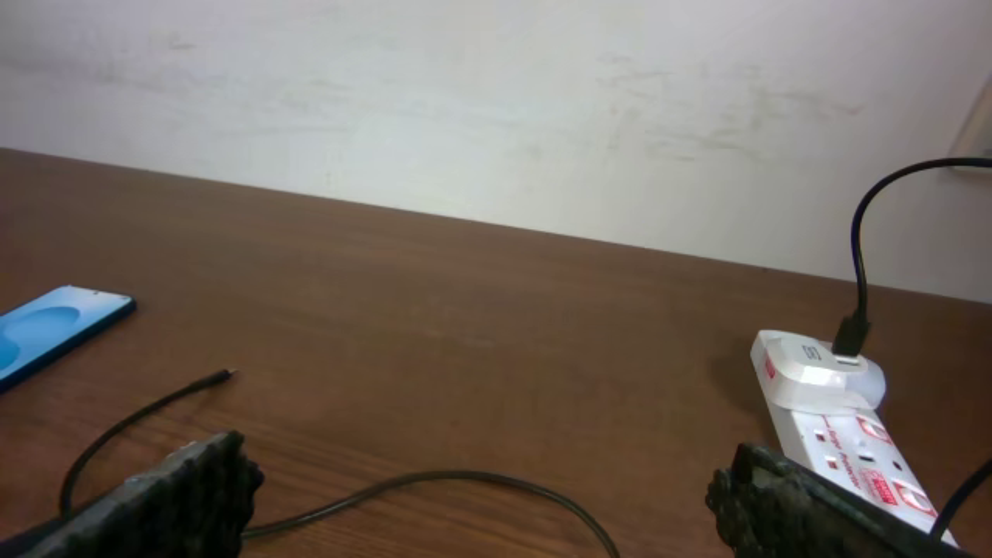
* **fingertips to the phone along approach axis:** 10 in
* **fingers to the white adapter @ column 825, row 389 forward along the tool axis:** 8 in
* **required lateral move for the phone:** Left
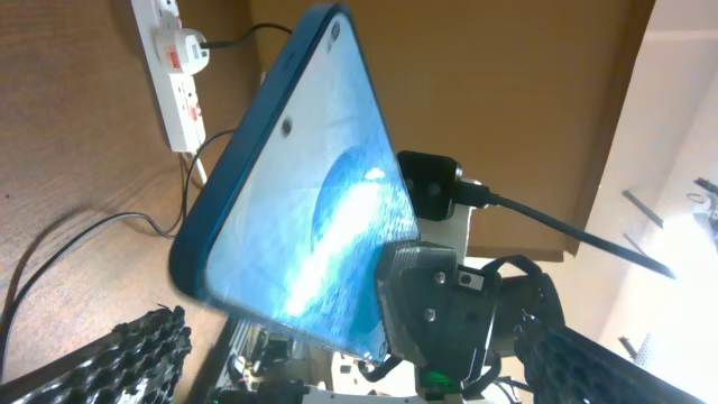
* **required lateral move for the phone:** Left
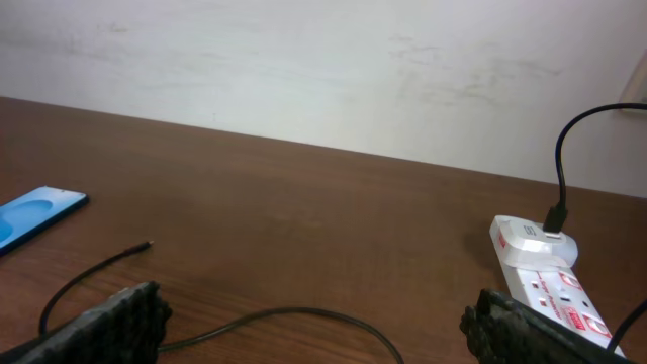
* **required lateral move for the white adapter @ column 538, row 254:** Right
